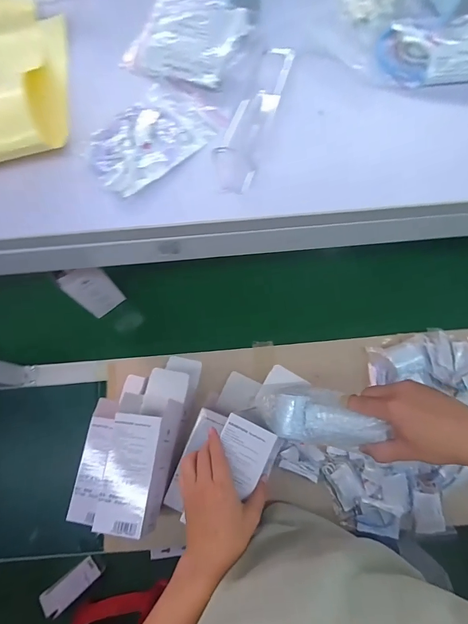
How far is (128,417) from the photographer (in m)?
0.523

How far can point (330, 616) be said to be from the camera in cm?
28.6

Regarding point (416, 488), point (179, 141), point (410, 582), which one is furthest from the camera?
point (416, 488)

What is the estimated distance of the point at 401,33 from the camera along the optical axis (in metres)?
0.280

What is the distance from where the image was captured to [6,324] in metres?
0.815

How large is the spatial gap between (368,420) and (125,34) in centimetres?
46.1

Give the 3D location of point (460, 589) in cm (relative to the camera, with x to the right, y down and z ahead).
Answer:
(81.7, 100.3, 122.5)

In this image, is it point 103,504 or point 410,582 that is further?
point 103,504

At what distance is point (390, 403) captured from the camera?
365mm

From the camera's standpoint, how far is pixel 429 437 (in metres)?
0.355

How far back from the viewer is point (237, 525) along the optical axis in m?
0.405

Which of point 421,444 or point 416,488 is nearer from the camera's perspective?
point 421,444

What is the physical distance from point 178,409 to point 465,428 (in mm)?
408

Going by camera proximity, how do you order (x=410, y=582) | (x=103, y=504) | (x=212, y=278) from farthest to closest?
(x=212, y=278) → (x=103, y=504) → (x=410, y=582)

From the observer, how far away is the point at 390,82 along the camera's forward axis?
27.6 cm

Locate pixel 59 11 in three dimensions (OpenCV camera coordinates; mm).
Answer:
(-158, -273, 310)

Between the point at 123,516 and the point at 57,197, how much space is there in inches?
17.22

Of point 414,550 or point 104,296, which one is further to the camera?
point 414,550

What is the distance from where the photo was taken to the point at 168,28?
0.906 feet

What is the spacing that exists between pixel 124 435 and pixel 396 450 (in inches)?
14.73

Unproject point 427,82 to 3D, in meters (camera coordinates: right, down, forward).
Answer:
(0.153, -0.182, 0.273)

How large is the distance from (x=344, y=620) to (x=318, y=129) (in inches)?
16.08

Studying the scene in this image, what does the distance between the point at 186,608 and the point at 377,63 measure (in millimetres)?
558
